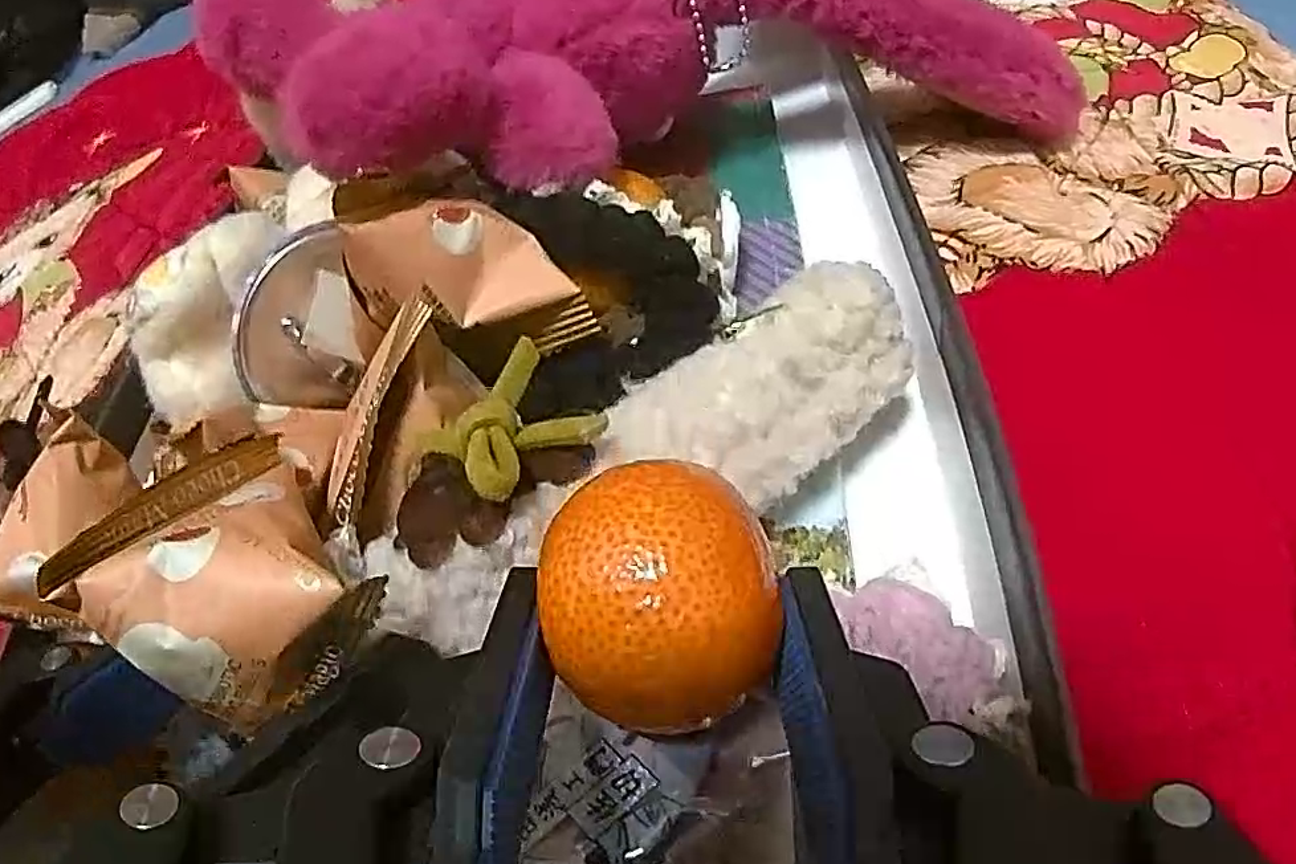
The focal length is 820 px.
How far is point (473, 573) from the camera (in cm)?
12.8
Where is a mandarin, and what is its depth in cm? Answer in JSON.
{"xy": [661, 606], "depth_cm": 9.8}
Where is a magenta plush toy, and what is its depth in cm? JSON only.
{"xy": [550, 68], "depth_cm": 17.5}
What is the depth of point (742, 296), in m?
0.198
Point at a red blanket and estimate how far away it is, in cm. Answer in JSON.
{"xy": [1264, 540], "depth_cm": 12.8}
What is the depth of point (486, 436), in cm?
12.8
